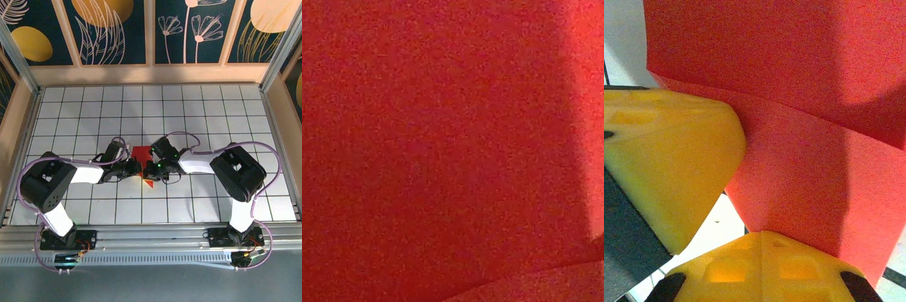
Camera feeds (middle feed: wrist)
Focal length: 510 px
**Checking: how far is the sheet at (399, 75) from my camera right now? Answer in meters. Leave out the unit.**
0.080

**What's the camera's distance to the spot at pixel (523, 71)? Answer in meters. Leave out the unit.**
0.096

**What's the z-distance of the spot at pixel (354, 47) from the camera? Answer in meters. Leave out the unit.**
0.075

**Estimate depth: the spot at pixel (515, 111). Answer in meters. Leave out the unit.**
0.096

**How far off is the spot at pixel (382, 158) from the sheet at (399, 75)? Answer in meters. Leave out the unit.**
0.013

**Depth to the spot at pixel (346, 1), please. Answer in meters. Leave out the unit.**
0.074

